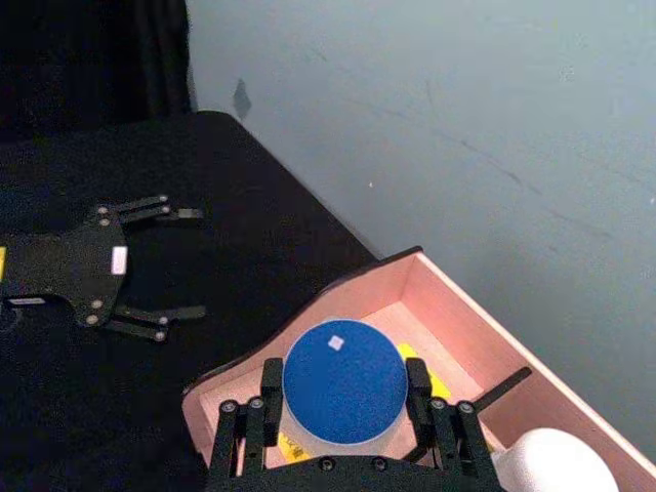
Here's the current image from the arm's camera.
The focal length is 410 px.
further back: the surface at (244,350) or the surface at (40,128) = surface at (40,128)
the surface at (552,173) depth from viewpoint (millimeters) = 287
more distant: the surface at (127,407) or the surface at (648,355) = surface at (127,407)
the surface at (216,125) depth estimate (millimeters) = 702
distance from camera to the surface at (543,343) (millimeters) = 342
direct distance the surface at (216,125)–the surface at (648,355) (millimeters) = 658
